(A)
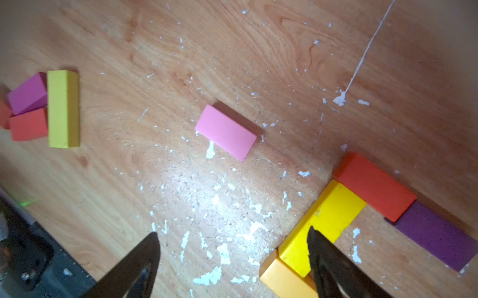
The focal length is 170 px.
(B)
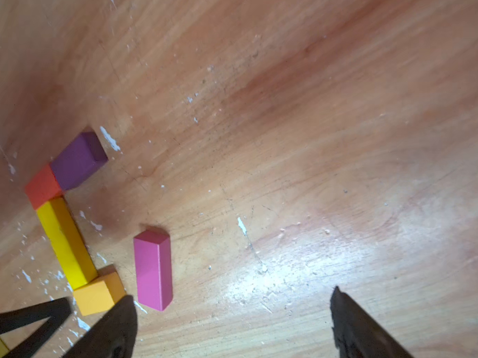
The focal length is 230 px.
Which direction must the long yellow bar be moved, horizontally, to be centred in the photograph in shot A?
left
